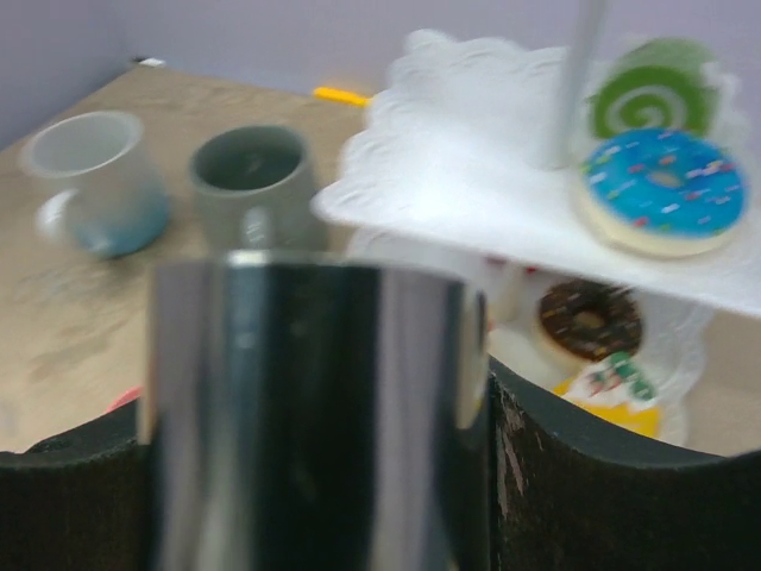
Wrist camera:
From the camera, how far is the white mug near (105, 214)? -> 393 mm
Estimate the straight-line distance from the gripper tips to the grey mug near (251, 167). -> 305 mm
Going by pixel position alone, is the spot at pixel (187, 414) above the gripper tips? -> no
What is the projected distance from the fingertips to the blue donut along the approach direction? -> 92 mm
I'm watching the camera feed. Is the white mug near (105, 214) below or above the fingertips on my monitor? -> above
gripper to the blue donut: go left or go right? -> right
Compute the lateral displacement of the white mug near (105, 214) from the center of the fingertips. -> left by 189 mm
